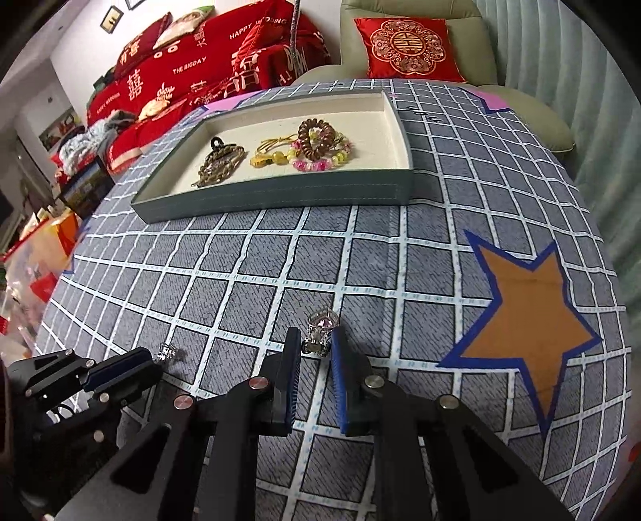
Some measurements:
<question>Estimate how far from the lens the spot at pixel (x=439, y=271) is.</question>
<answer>148 millimetres</answer>
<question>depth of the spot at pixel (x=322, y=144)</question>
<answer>214 millimetres</answer>
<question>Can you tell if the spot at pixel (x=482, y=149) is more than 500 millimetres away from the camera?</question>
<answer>No</answer>
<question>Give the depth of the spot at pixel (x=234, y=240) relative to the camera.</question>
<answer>194 millimetres</answer>
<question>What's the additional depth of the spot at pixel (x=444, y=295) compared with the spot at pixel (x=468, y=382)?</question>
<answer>31 millimetres</answer>
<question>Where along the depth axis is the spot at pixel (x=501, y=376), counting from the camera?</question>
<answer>105 millimetres</answer>
